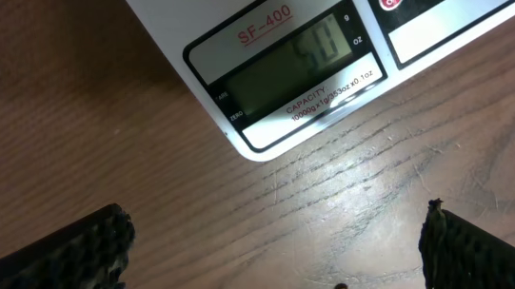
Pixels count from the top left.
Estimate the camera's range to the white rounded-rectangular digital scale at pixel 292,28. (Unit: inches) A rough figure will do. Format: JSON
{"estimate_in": 5}
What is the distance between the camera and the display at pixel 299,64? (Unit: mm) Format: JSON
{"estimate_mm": 128}
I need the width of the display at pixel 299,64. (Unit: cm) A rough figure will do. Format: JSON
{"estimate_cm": 2}
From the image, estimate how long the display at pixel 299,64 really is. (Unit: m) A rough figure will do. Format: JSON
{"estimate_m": 0.05}
